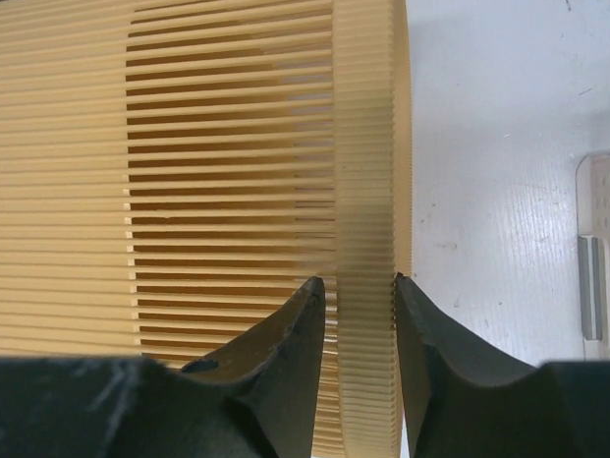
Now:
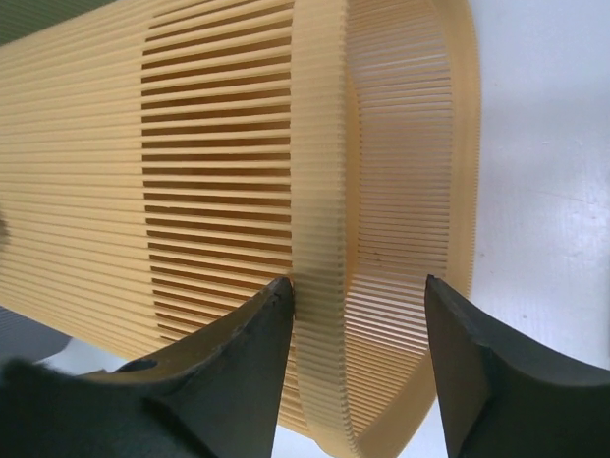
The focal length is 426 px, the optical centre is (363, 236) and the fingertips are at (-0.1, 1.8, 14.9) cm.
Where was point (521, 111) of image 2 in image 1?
[482, 107]
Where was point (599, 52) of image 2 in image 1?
[549, 50]
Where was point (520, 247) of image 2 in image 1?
[491, 236]
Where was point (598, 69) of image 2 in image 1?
[549, 66]
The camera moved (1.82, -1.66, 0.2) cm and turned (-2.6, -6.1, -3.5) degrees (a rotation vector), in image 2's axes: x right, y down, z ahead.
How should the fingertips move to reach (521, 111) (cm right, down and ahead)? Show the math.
Same point in image 1: (482, 107)
Lens distortion: small
With the camera's turn undone = (482, 107) rotated by (2.6, 6.1, 3.5) degrees = (544, 90)
Disparity in x = 544 - 521 = 23 px
Pixels from centre = 544 - 363 = 181 px
Depth = (focal length * move right - pixels from centre * move ahead) / disparity = (426 * 1.82 - 181 * 0.2) / 23 = (775.32 - 36.2) / 23 = 739.12 / 23 = 32.1 cm
Right of the camera = (x - centre x) * depth / focal length = (521 - 363) * 32.1 / 426 = 11.9 cm
Down from the camera = (y - centre y) * depth / focal length = (111 - 236) * 32.1 / 426 = -9.4 cm
From the fingertips = (right, down, depth) - fingertips = (11.9, -9.4, 32.1) - (-0.1, 1.8, 14.9) = (12.0, -11.2, 17.2) cm
Between the fingers? no
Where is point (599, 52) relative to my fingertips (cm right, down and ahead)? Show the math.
Same point in image 1: (549, 50)
Lens distortion: small
With the camera's turn undone = (549, 50) rotated by (2.6, 6.1, 3.5) degrees = (623, 29)
Disparity in x = 623 - 599 = 24 px
Pixels from centre = 623 - 363 = 260 px
Depth = (focal length * move right - pixels from centre * move ahead) / disparity = (426 * 1.82 - 260 * 0.2) / 24 = (775.32 - 52) / 24 = 723.32 / 24 = 30.1 cm
Right of the camera: about 16.9 cm
Down from the camera: about -13.2 cm
From the fingertips = (right, down, depth) - fingertips = (16.9, -13.2, 30.1) - (-0.1, 1.8, 14.9) = (17.0, -15.0, 15.2) cm
Between the fingers? no
